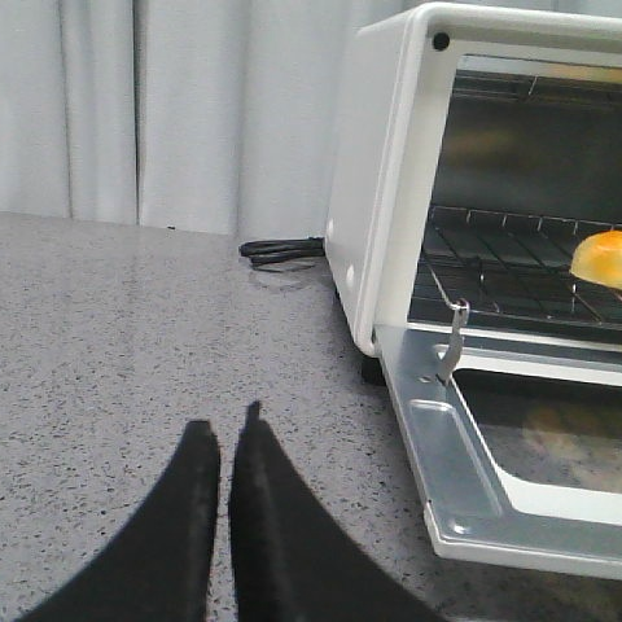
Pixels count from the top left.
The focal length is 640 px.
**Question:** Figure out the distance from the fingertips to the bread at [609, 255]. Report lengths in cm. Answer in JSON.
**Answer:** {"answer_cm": 28}

